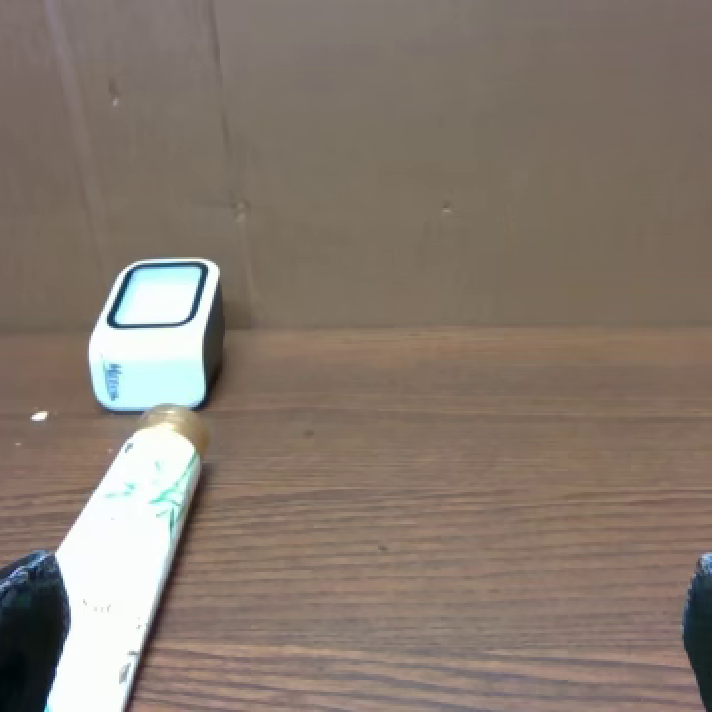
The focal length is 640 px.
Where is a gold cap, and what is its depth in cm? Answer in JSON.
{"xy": [177, 418], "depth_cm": 42.4}
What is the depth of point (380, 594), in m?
0.333
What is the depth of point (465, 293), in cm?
62.7
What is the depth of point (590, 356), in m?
0.569
